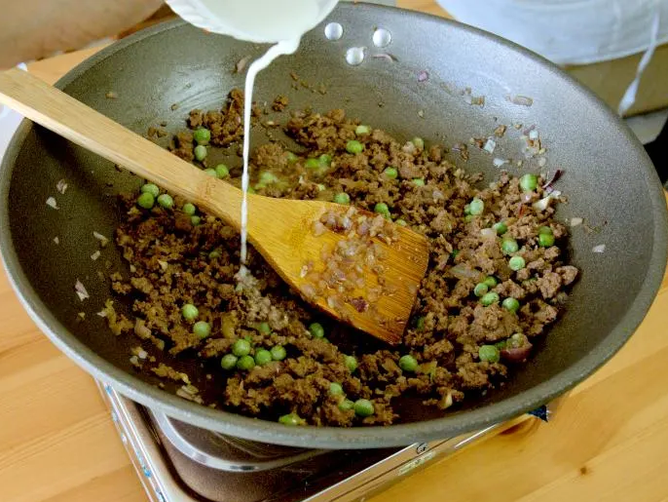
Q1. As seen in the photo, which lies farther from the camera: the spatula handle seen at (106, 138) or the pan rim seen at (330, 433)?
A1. The spatula handle.

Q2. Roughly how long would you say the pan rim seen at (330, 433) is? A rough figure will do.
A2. Approx. 279 millimeters.

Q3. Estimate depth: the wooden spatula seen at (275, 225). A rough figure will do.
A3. Approx. 601 millimeters.

